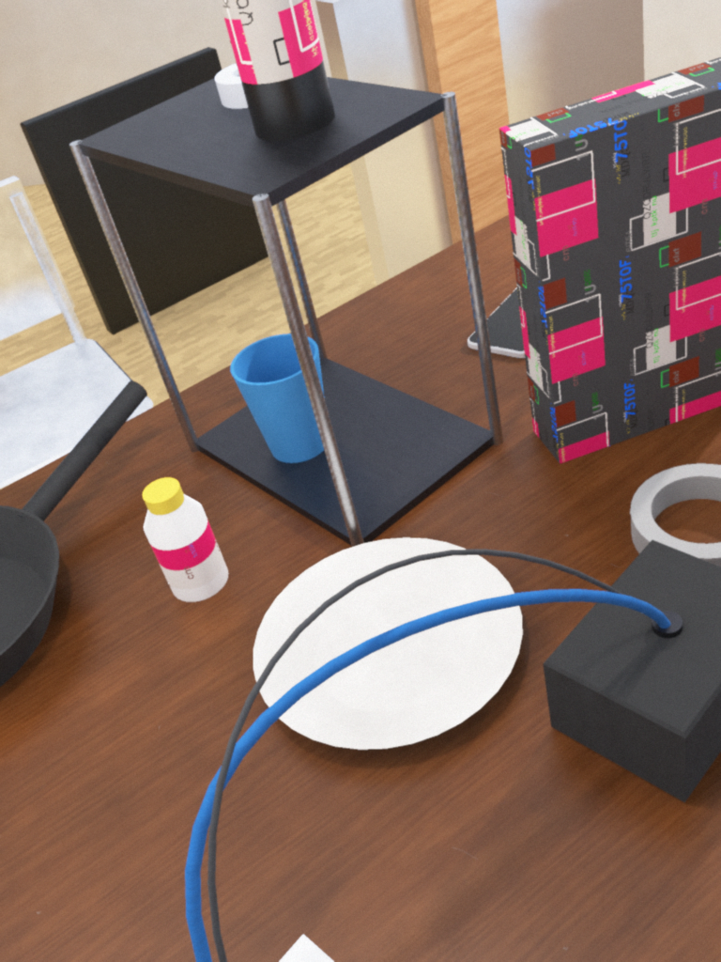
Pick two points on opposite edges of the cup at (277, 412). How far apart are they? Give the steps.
Physical size ≈ 11.7 cm
Edge pixels: (257, 341), (292, 463)
Size in pixels = √((292 − 257)² + (463 − 341)²) = 127 px
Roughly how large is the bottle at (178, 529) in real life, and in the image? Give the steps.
Physical size ≈ 10.8 cm
Edge pixels: (156, 481), (208, 596)
Size in pixels = √((208 − 156)² + (596 − 481)²) = 126 px
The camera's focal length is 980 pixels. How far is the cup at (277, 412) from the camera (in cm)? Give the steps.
Depth = focal length × physical size ÷ size in pixels = 980 × 11.7 ÷ 127 = 90.3 cm
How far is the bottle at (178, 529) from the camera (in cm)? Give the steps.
Depth = focal length × physical size ÷ size in pixels = 980 × 10.8 ÷ 126 = 84.0 cm
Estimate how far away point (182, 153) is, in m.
0.714
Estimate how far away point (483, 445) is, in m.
0.879
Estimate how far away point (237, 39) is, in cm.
65.7
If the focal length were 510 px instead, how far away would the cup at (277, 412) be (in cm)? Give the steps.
Depth = focal length × physical size ÷ size in pixels = 510 × 11.7 ÷ 127 = 47.0 cm
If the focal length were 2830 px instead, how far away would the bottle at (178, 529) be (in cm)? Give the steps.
Depth = focal length × physical size ÷ size in pixels = 2830 × 10.8 ÷ 126 = 242.6 cm
